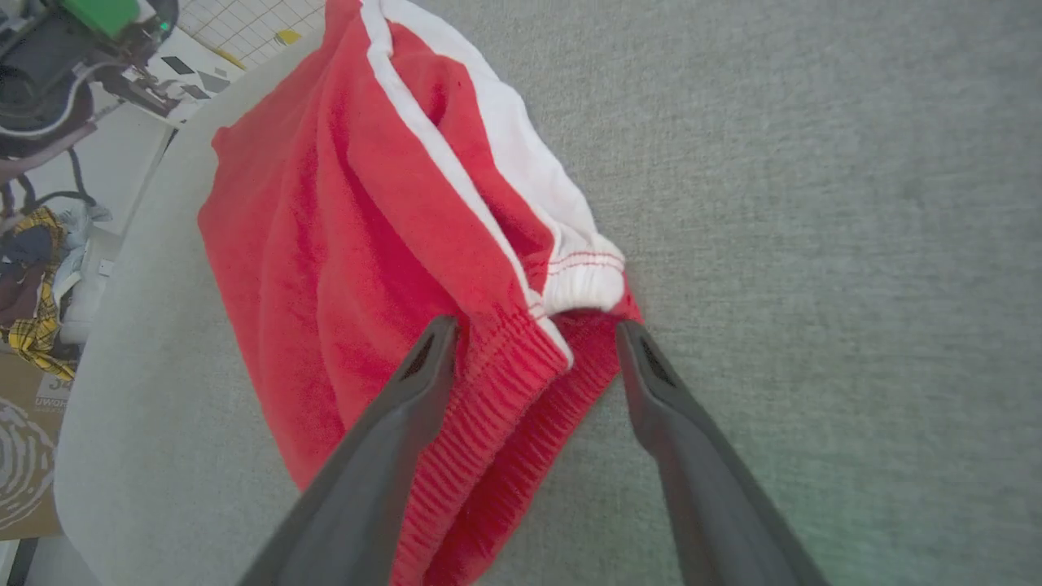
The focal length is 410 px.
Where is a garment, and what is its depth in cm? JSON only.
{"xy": [403, 216], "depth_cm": 13.9}
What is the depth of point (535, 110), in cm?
15.9
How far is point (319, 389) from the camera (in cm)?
15.5
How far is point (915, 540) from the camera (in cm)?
7.6
